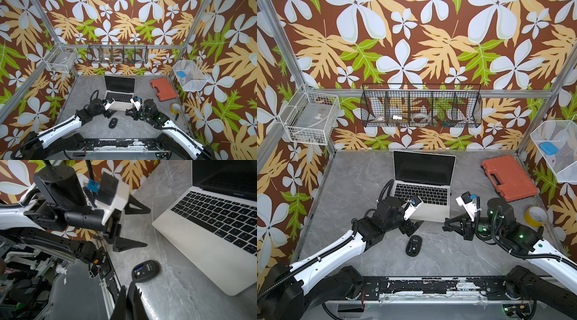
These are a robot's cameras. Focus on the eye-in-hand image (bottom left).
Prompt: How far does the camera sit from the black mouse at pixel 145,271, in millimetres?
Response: Approximately 296 millimetres.

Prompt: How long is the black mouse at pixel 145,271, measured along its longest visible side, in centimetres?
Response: Around 10.0 centimetres, longest side.

